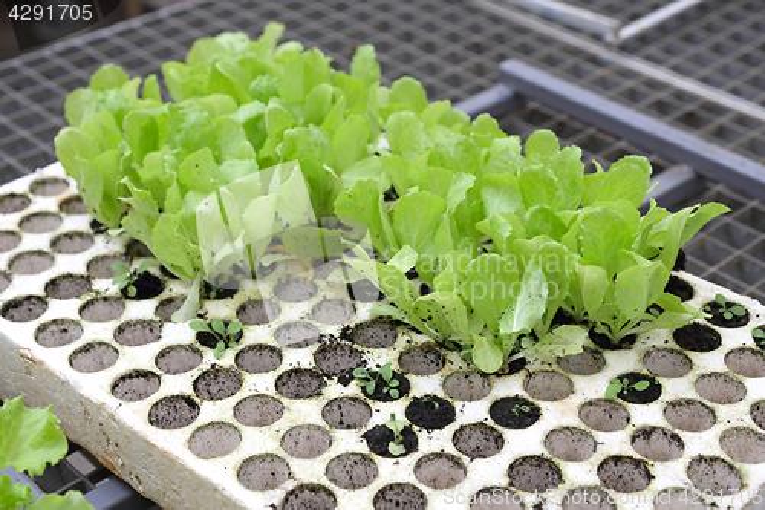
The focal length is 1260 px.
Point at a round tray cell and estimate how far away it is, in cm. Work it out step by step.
Location: (387, 437)
Endpoints: (361, 437), (418, 441)
Size in pixels = sqrt((418 - 361)^2 + (441 - 437)^2) = 57 px
True size ≈ 3.0 cm
Depth = focal length * true size / size in pixels = 1260 * 3.0 / 57 = 66.3 cm
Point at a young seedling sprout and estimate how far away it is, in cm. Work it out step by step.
Location: (219, 333)
Endpoints: (192, 320), (234, 340)
Size in pixels = sqrt((234 - 192)^2 + (340 - 320)^2) = 47 px
True size ≈ 2.8 cm
Depth = focal length * true size / size in pixels = 1260 * 2.8 / 47 = 75.1 cm
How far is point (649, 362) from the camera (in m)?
0.717
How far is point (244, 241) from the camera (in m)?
0.757
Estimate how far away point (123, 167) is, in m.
0.803
